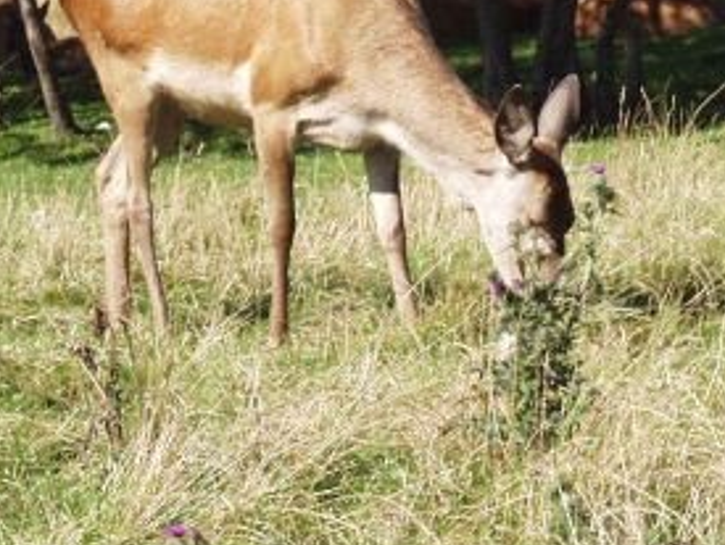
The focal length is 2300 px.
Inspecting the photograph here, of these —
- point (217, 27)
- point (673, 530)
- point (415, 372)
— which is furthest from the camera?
point (217, 27)

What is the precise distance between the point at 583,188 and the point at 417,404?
3.58m

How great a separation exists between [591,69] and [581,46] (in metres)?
1.74

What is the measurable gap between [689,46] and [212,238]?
26.0 ft

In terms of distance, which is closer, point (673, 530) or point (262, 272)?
point (673, 530)

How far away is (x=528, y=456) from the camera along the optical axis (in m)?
5.92

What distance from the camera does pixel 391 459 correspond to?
608cm

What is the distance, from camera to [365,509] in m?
5.69

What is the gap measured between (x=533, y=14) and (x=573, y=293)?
12720 millimetres

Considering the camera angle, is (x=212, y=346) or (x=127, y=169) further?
(x=127, y=169)

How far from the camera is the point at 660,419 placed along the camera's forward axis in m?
5.96

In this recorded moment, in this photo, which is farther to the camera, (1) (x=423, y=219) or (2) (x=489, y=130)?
(1) (x=423, y=219)

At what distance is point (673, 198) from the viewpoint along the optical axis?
9.53 m

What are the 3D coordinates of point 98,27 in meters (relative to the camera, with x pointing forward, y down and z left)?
(8.83, -0.94, 1.01)

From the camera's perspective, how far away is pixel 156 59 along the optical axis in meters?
8.58

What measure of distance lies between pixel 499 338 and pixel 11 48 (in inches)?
528

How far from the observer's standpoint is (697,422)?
19.6ft

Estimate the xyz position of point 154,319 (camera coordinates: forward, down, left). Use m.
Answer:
(8.21, 0.17, 0.73)

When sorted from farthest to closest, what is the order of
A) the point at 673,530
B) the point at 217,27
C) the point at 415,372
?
1. the point at 217,27
2. the point at 415,372
3. the point at 673,530

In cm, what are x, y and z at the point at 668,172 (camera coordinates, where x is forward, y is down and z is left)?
(1014, -44, -135)

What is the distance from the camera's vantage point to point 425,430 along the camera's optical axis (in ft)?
20.2

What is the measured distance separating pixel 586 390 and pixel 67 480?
1402mm

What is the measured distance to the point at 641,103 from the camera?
13.7 m
